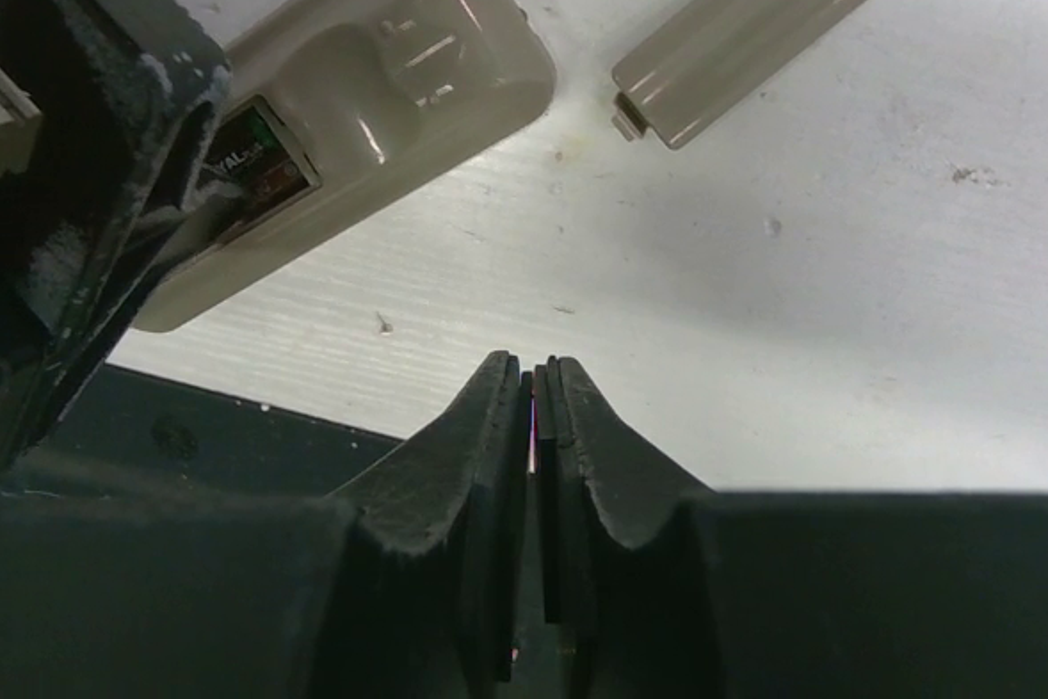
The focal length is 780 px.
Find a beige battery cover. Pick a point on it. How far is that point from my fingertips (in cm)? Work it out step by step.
Where the fingertips would meet: at (530, 365), depth ≈ 14.9 cm
Beige battery cover: at (392, 72), depth ≈ 16.2 cm
Ahead = object depth - fingertip depth = 16.2 - 14.9 = 1.3 cm
Right of the fingertips ≈ -2.9 cm
Down from the fingertips ≈ -6.0 cm
Total distance = sqrt(ahead^2 + right^2 + down^2) = sqrt(1.3^2 + (-2.9)^2 + (-6.0)^2) = 6.8 cm
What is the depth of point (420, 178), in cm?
17.7
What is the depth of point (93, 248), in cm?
9.3
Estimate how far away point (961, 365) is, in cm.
20.1
